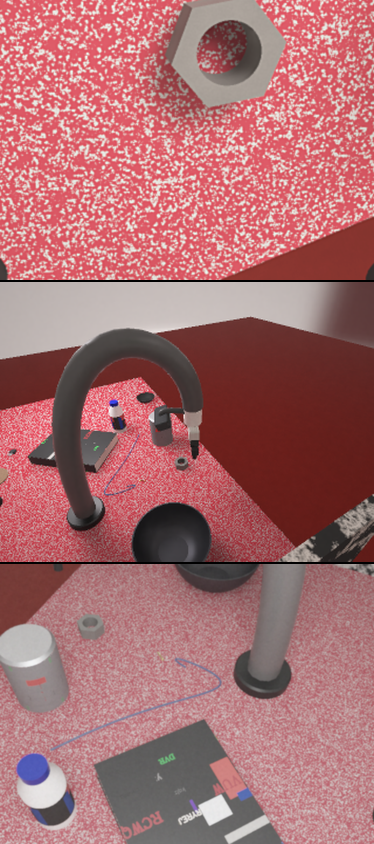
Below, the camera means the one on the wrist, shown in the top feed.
* **estimated depth of the nut seen at (252,62) (centimetres):** 20.2
* **estimated depth of the spot at (210,191) (centimetres):** 23.3
* **estimated depth of the spot at (284,77) (centimetres):** 22.0
* **estimated depth of the spot at (247,64) (centimetres):** 20.5
* **estimated depth of the spot at (54,203) (centimetres):** 22.3
* **estimated depth of the spot at (20,36) (centimetres):** 19.6
* **depth reading for the spot at (321,142) (centimetres):** 23.4
* **the spot at (82,43) distance from viewpoint (centimetres):** 20.1
